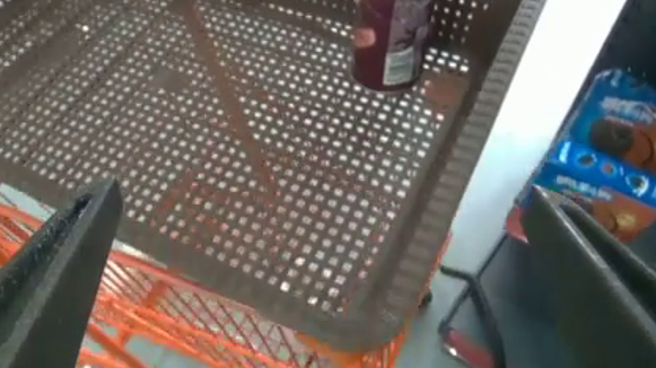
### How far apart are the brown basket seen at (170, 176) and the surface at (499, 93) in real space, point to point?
25.9 centimeters

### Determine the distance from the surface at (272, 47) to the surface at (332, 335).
32.7 centimeters

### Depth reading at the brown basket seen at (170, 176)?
42.3 centimeters

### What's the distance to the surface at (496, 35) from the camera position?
48.0 centimeters

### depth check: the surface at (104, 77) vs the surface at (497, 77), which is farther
the surface at (104, 77)

